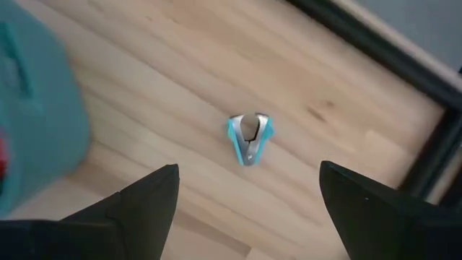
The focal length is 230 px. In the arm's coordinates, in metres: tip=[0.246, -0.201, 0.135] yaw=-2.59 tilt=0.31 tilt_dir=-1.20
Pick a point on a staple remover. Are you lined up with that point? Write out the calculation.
Staple remover: pixel (253, 141)
Going straight down, the gripper lands at: (231, 141)
Offset right in the picture ≈ 0.022 m
Offset up in the picture ≈ 0.001 m
Picture right, in the arm's axes = (cos(yaw), sin(yaw)) = (cos(-2.59), sin(-2.59)) = (-0.852, -0.524)
Picture up, in the arm's axes = (-sin(yaw), cos(yaw)) = (0.524, -0.852)
Move = offset right × picture right + offset up × picture up = 0.022 × (-0.852, -0.524) + 0.001 × (0.524, -0.852) = (-0.018, -0.012) m
Target = tip + move = (0.246, -0.201) + (-0.018, -0.012) = (0.228, -0.213) m
Distance to move = √((-0.018)² + (-0.012)²) = 0.022 m
Lined up (within 0.02 m)? 0.022 ≥ 0.02, so no
